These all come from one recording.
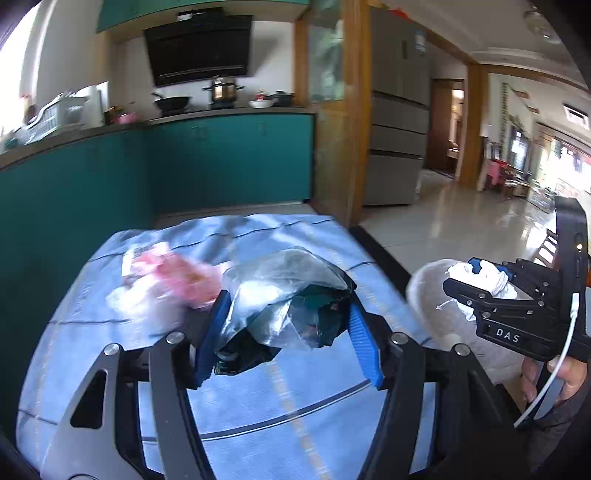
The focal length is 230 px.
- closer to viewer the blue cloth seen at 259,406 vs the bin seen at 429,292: the blue cloth
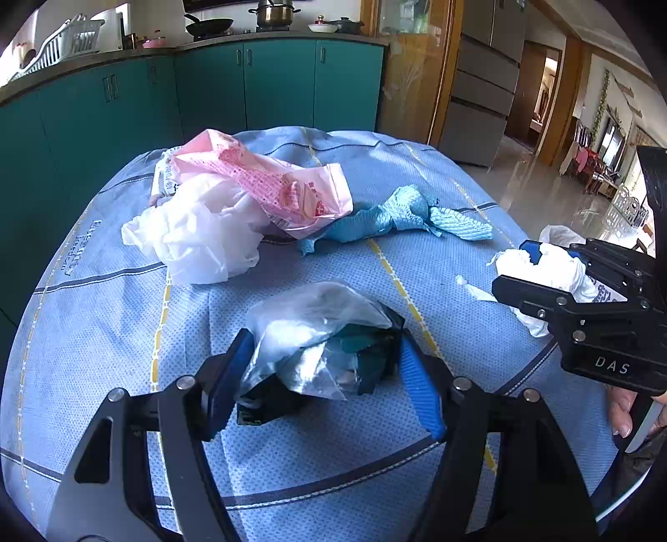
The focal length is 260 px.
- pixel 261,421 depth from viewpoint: 9.2 centimetres
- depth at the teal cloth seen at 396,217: 18.7 centimetres
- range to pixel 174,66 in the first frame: 135.5 centimetres
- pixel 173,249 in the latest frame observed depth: 12.1 centimetres
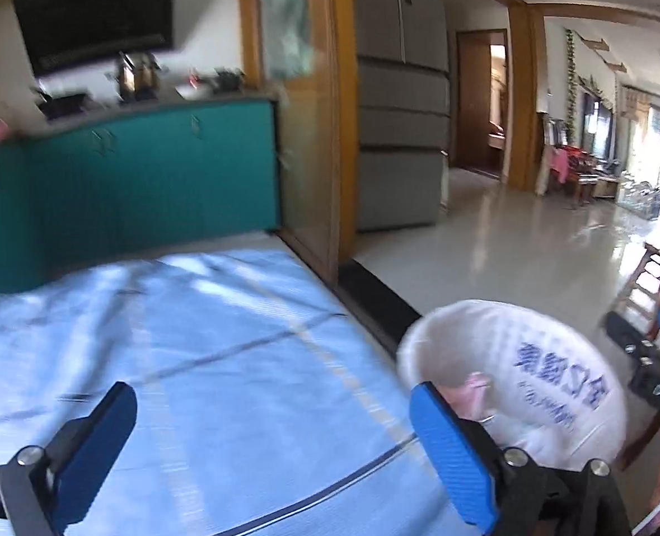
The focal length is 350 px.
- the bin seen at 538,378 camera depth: 38.7 centimetres
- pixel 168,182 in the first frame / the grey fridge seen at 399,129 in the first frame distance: 188.8 centimetres
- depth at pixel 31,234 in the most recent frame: 112.9 centimetres
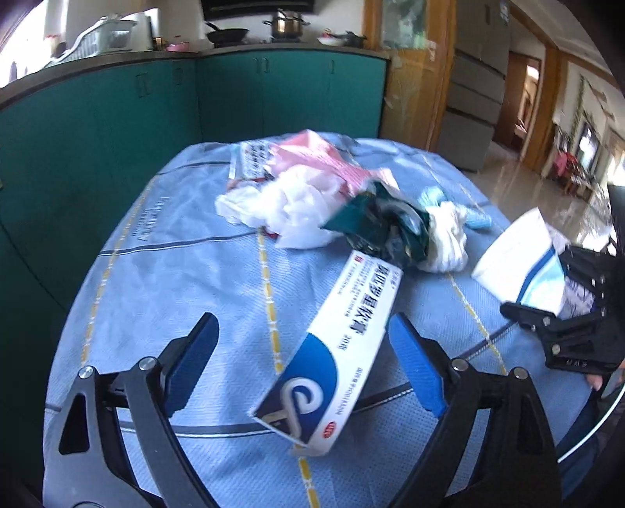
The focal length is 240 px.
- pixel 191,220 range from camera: 23.0 centimetres
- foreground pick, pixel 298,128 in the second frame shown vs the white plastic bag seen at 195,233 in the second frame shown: the white plastic bag seen at 195,233 in the second frame shown
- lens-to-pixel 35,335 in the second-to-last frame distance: 26.6 centimetres
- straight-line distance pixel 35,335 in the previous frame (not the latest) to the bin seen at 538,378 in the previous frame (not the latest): 62.1 centimetres
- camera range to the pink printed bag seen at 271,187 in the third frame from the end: 13.1 centimetres
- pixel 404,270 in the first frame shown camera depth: 111.9 centimetres
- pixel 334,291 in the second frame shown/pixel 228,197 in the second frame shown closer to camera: pixel 334,291 in the second frame shown
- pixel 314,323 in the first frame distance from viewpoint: 9.0 centimetres
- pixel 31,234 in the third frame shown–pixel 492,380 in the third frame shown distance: 176.2 centimetres
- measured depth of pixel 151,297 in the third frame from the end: 14.8 centimetres
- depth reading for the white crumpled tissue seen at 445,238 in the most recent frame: 15.7 centimetres
